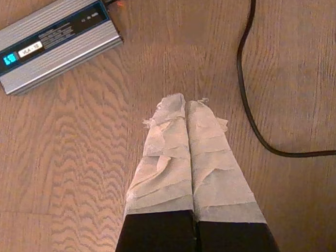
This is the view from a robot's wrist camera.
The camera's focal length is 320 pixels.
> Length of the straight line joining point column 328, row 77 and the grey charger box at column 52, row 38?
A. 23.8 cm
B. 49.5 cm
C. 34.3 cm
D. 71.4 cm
B.
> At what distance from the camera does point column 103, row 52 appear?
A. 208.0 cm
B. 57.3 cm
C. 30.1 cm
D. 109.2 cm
B.
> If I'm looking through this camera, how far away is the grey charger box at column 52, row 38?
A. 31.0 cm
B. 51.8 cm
B.
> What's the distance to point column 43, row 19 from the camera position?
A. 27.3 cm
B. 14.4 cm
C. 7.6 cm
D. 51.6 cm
D.
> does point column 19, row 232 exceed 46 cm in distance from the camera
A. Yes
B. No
A.
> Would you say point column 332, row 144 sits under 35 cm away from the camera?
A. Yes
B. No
B.
